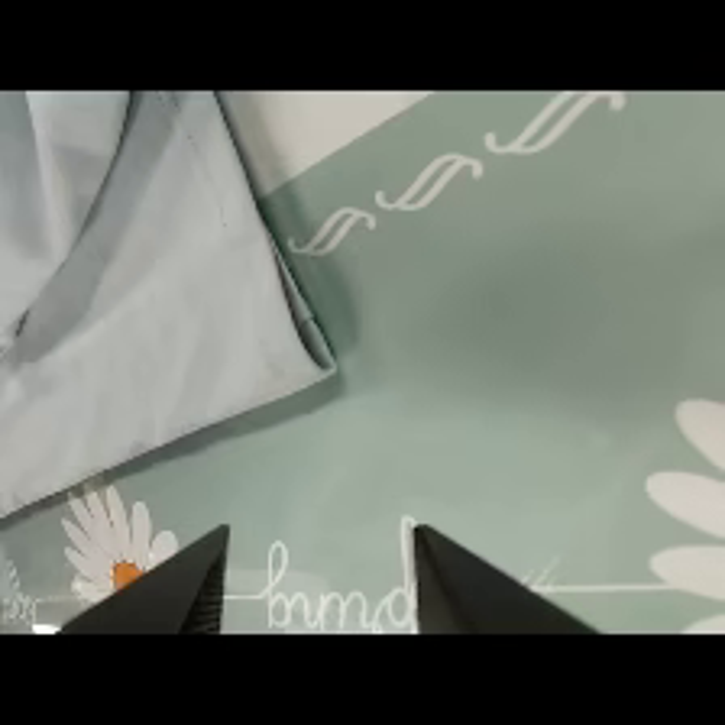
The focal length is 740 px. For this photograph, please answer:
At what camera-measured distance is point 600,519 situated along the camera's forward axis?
0.193 metres

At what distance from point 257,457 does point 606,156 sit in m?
0.159

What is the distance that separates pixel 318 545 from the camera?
0.888 feet

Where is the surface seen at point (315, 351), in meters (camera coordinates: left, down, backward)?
(0.000, -0.017, -0.236)

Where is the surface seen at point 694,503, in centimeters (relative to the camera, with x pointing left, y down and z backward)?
(-9.0, 2.4, -17.6)

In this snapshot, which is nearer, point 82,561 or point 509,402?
point 509,402

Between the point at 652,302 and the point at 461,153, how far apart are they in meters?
0.058

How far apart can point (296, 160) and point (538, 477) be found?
0.114m

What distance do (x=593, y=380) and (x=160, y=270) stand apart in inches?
6.33

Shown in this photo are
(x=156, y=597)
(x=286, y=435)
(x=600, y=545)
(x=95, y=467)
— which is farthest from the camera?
(x=95, y=467)

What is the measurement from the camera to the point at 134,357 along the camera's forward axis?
30.2 cm

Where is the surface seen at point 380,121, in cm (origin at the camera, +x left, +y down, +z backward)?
(-1.7, -7.4, -19.5)

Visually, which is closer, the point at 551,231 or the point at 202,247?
the point at 551,231

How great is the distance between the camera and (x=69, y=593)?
42.5 centimetres

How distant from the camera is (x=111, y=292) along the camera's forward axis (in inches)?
11.67

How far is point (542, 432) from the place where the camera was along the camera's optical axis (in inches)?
7.68

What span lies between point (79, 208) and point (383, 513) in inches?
6.57

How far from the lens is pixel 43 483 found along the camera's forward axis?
1.291 feet

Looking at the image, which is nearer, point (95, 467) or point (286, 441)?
point (286, 441)

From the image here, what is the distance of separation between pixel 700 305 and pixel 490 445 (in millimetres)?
67

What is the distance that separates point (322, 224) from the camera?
21.8cm

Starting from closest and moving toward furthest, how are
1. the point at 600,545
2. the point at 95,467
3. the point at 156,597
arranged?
the point at 156,597 < the point at 600,545 < the point at 95,467

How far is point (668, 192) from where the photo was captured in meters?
0.157
